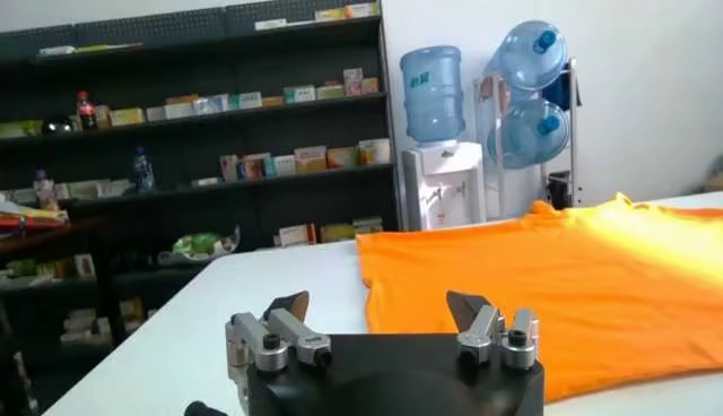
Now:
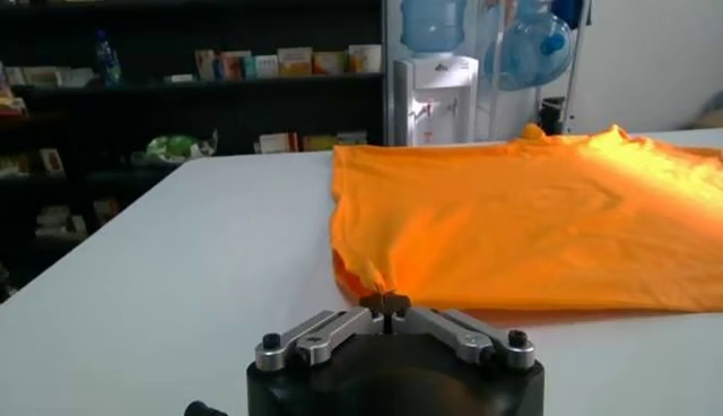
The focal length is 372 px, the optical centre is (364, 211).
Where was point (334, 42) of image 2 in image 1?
[346, 139]
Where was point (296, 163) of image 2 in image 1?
[321, 253]
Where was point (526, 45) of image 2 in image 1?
[524, 128]
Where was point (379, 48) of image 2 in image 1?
[387, 141]
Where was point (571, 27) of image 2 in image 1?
[563, 109]
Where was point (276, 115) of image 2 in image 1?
[294, 209]
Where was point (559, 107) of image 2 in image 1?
[566, 181]
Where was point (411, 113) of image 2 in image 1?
[423, 198]
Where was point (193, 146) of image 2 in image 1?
[217, 243]
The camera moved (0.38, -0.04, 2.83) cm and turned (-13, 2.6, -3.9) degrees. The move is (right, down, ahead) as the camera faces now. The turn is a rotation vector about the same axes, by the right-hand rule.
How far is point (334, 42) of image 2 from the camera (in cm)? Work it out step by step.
Match in image 1: (346, 139)
Lens distortion: small
With the camera's turn undone = (346, 139) rotated by (13, -2.6, 3.9) degrees = (335, 44)
Parallax in y = 44 - 42 = 2 px, too small to triangulate
Depth ≈ 172.6 cm
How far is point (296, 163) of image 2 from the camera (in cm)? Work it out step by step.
Match in image 1: (321, 253)
Lens distortion: small
With the camera's turn undone = (321, 253) rotated by (13, -2.6, 3.9) degrees = (304, 165)
Parallax in x = 304 - 296 = 8 px, too small to triangulate
Depth ≈ 60.5 cm
